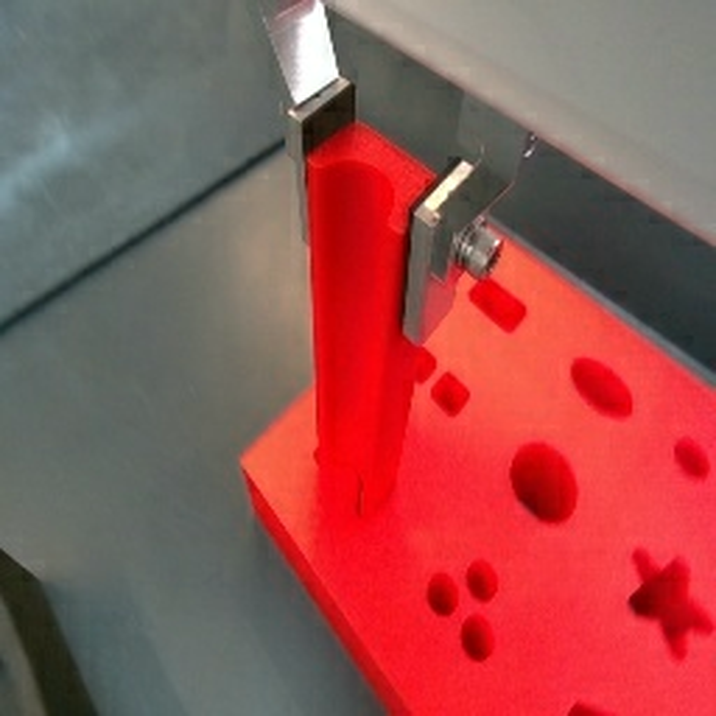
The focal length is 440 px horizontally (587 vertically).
Which of the point at 678,451 and the point at 102,93 is at the front, depth-wise? -> point at 678,451
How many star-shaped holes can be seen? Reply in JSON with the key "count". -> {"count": 1}
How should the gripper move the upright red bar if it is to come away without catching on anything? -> Keep a firm grip on its sides and lift it straight up before moving sideways.
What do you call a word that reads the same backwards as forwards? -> A palindrome
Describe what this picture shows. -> A metal gripper holds an upright red piece over a red board with variously shaped holes, on a grey surface.
Estimate the distance from the camera to the point at 54,130. In cm, please. -> 36.3
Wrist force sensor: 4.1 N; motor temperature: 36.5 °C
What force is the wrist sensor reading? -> 4.1 N
What's the z-distance of the bar at pixel 351,337 from the camera? In cm, please. -> 14.8
Please report the distance between the lens and the point at 362,639. In cm, please. -> 19.2
